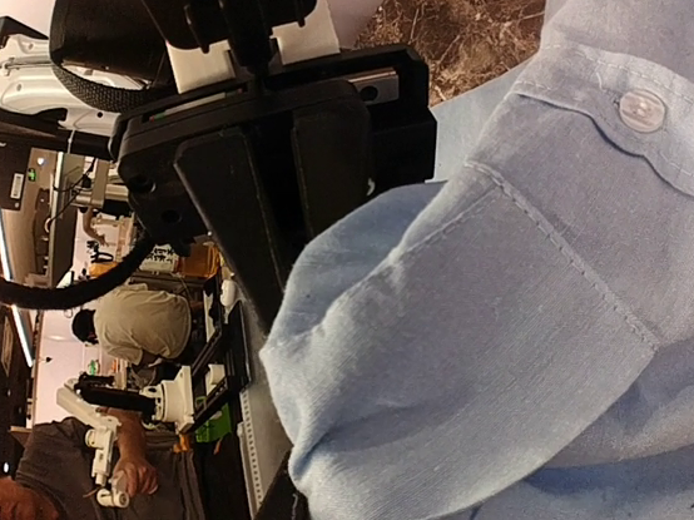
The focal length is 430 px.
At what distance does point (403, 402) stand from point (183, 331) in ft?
8.15

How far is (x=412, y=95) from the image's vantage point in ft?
0.42

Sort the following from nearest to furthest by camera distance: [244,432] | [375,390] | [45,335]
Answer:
[375,390] < [244,432] < [45,335]

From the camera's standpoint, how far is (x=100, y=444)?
80.3 cm

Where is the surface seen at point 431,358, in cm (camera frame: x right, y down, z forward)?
(1.4, 1.6, 6.8)

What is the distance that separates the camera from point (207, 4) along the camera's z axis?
0.254 feet

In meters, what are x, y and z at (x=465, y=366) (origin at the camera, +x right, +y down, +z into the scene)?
(0.020, 0.018, 0.068)

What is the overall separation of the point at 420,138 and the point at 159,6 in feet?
0.30

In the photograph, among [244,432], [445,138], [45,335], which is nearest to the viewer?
[445,138]

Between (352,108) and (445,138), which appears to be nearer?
(352,108)

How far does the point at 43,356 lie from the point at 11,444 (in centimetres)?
198.4

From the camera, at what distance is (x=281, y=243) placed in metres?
0.10

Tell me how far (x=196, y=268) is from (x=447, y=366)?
36.46 inches

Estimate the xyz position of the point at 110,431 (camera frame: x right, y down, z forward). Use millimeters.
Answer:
(-537, 400, 831)

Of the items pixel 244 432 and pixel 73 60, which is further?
pixel 244 432

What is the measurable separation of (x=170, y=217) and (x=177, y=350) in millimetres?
2463

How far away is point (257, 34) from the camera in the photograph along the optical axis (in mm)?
89

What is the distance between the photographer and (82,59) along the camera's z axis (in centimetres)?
14.5

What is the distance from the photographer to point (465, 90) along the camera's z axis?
368mm

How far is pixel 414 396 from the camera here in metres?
0.07

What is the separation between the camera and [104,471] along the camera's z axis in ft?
2.53

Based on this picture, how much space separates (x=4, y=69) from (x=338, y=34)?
17.89 inches
